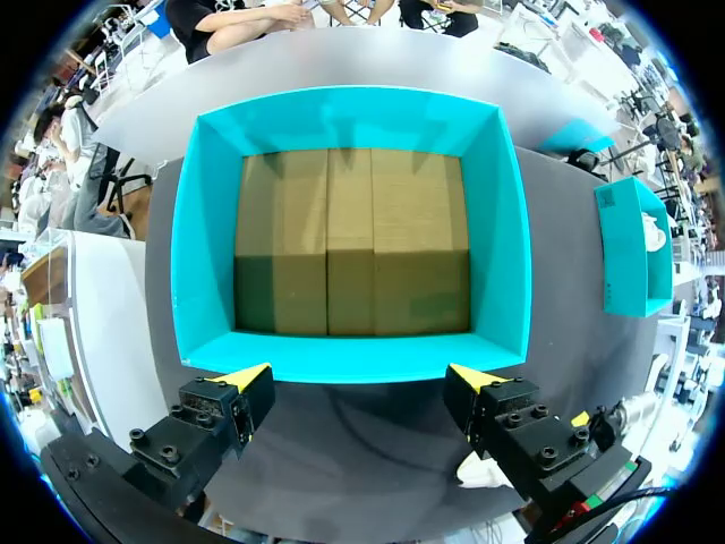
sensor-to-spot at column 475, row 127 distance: 24.5 centimeters.
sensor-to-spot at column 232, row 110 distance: 20.7 centimeters.
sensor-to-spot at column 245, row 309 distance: 33.1 centimeters.
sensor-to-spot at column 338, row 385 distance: 33.8 centimeters.
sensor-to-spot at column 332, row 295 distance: 33.2 centimeters.
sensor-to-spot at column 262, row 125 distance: 25.2 centimeters.
